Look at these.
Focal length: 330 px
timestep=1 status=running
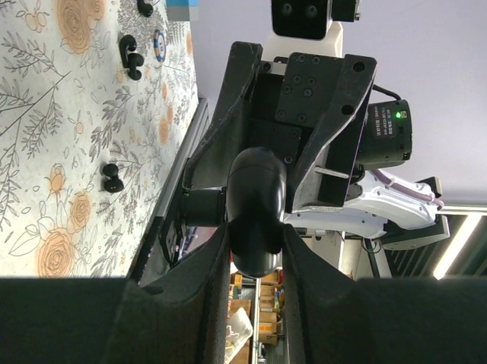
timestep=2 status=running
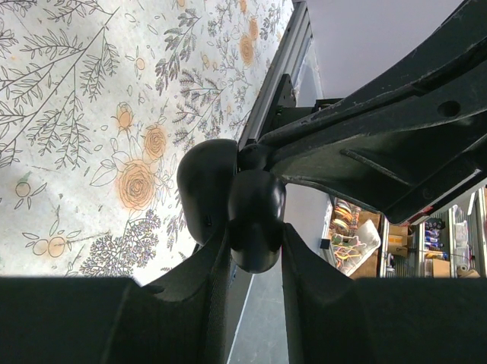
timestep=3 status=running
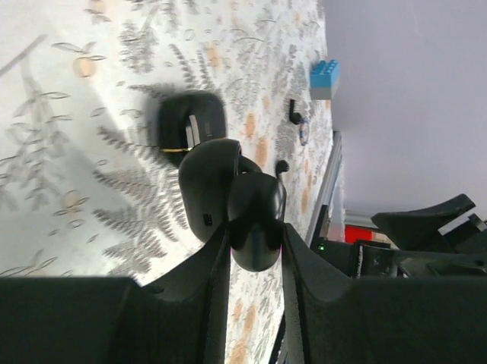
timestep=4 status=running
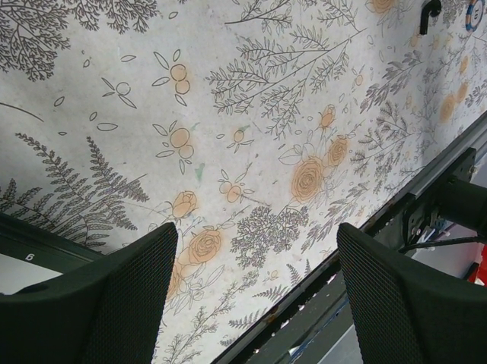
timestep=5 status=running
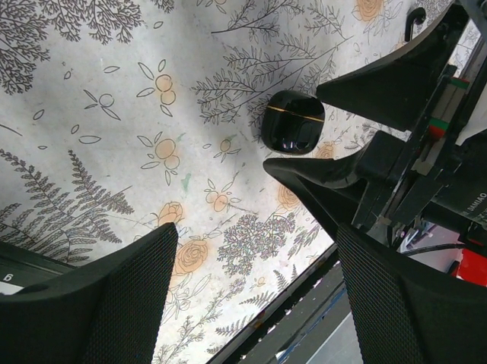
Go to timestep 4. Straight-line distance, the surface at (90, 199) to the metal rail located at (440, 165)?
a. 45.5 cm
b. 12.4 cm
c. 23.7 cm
a. 45.5 cm
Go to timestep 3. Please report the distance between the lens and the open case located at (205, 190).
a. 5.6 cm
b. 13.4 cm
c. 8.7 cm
b. 13.4 cm
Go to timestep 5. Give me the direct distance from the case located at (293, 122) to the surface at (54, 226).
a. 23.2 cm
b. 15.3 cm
b. 15.3 cm
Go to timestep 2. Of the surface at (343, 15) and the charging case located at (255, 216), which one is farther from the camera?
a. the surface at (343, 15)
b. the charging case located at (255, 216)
a. the surface at (343, 15)
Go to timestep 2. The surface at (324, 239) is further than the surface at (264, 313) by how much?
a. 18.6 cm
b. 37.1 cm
b. 37.1 cm
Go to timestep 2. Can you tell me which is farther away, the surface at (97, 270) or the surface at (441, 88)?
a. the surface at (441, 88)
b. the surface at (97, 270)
b. the surface at (97, 270)
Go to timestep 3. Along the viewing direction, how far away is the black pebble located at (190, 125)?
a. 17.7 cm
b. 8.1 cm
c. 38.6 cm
a. 17.7 cm
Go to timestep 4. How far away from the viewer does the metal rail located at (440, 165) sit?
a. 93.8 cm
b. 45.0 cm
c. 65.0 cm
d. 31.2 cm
b. 45.0 cm
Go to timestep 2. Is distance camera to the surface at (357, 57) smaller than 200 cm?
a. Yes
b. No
a. Yes
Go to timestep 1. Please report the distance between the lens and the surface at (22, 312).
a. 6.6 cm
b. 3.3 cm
b. 3.3 cm
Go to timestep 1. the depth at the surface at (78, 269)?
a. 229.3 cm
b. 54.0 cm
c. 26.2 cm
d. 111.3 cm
c. 26.2 cm
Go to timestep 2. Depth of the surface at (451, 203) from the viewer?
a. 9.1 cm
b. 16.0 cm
b. 16.0 cm
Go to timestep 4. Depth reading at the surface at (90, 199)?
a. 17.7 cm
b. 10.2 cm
a. 17.7 cm
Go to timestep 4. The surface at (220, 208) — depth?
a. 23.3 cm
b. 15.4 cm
a. 23.3 cm
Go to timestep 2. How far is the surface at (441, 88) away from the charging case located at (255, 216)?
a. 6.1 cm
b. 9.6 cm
b. 9.6 cm
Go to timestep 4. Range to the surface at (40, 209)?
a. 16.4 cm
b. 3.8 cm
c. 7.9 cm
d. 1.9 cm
a. 16.4 cm
